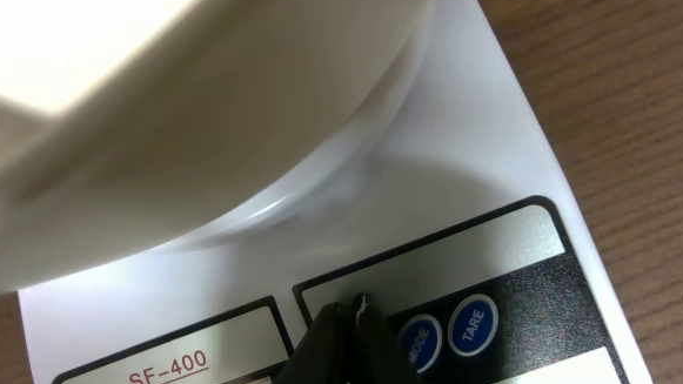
For this image, determine the depth of the surface at x=546, y=89. Give it in cm. No need to be exact. Write numbers in words.
Answer:
eleven centimetres
please estimate depth for the surface at x=440, y=194
Give it in cm. No need to be exact. Write numbers in words.
Answer:
nine centimetres
Compute the depth of the surface at x=379, y=349 in camera coordinates. Give it in cm. No need to be exact. Write numbers in words.
Answer:
seven centimetres
